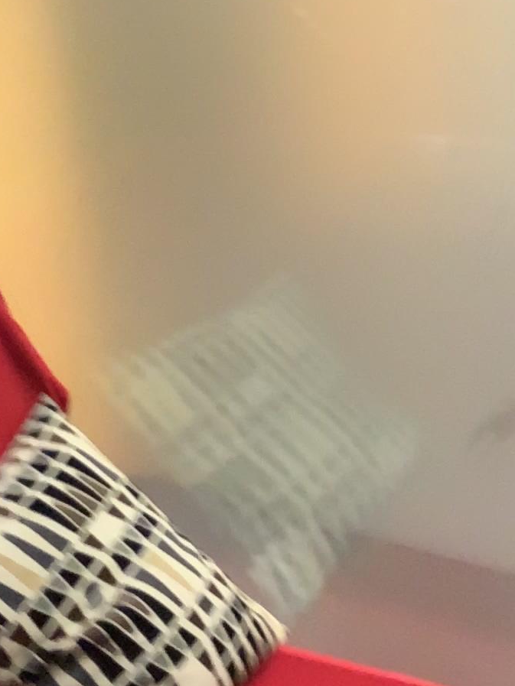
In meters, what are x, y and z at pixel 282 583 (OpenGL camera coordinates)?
(0.04, -0.34, -1.75)

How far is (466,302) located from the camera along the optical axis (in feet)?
5.71

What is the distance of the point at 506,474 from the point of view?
2069 millimetres

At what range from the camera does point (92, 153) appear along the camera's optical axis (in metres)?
1.72

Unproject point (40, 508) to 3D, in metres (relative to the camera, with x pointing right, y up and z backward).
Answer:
(-0.26, -0.20, -1.49)

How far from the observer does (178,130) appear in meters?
1.73

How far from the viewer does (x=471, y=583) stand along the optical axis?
1641mm

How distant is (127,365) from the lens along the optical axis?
1.73 m

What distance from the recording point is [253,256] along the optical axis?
1746 mm

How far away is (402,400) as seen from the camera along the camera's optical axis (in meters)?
1.79

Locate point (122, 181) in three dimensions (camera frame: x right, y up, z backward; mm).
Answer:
(-190, 226, -1719)

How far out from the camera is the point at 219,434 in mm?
1716
